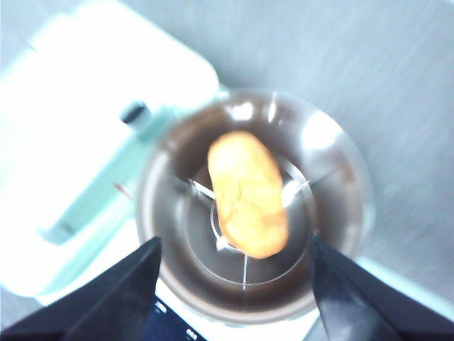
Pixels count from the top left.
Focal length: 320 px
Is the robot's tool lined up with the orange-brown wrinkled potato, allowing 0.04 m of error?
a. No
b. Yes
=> b.
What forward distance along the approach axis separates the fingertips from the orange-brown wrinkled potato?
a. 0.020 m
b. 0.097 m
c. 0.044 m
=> b.
